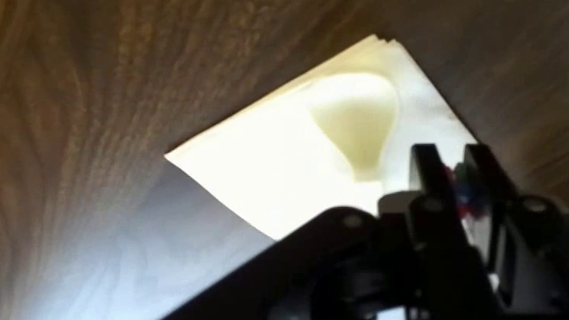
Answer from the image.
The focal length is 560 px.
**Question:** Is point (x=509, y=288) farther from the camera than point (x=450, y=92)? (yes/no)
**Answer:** No.

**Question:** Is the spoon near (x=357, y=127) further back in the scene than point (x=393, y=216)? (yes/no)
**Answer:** Yes.

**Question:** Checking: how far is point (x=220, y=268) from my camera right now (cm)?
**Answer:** About 34.6 cm from the camera.

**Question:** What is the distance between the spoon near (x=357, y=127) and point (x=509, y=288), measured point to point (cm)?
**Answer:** About 11.4 cm, straight-line.

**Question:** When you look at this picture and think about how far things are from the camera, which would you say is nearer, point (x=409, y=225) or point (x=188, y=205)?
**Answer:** Looks like point (x=409, y=225).

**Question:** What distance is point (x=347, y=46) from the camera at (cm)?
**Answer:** Close to 21.2 cm.

